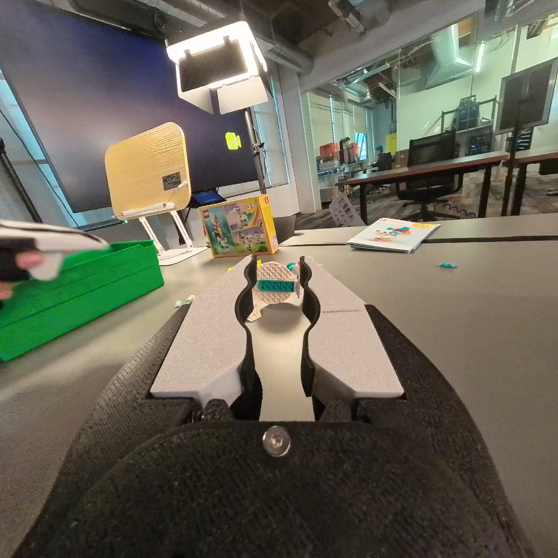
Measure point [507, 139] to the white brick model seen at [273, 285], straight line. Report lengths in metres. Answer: 6.72 m.
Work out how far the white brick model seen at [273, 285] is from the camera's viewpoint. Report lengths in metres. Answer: 0.33 m.
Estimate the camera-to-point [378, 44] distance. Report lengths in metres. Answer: 3.81 m.
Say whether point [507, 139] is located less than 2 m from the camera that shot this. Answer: No.
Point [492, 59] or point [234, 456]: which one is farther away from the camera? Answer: Point [492, 59].
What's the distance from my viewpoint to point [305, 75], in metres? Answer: 4.56 m.
